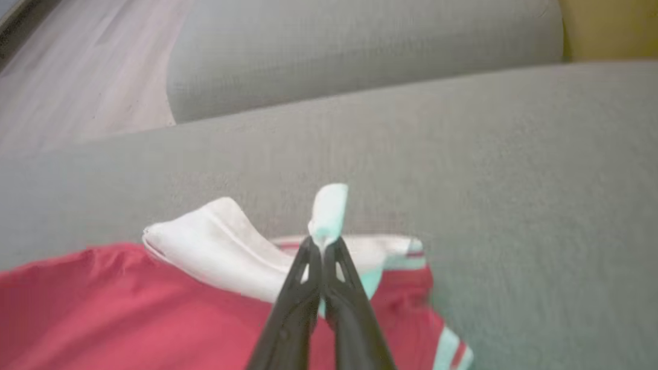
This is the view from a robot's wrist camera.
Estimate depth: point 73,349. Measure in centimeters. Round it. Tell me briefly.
Seen from the camera, point 73,349 lies at a depth of 17 centimeters.
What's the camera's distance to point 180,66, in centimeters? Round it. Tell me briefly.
The distance from the camera to point 180,66 is 47 centimeters.
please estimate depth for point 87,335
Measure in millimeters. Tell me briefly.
The z-distance from the camera to point 87,335 is 171 millimeters.
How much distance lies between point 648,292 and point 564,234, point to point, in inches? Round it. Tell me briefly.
Point 648,292 and point 564,234 are 2 inches apart.
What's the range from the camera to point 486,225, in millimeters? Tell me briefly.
From the viewpoint of this photo, point 486,225 is 188 millimeters away.
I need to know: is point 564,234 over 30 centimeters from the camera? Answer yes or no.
no
